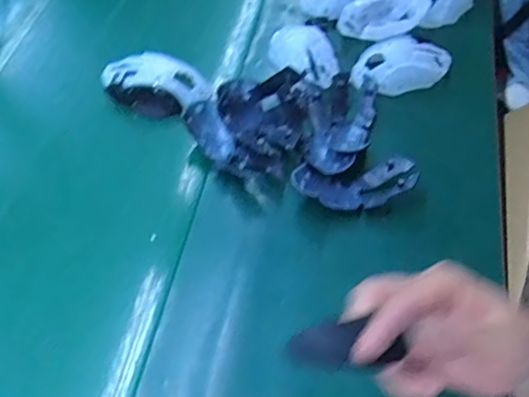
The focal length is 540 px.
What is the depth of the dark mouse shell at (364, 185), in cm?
53.1
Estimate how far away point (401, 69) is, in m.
0.61
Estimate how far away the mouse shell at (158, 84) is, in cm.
60.7
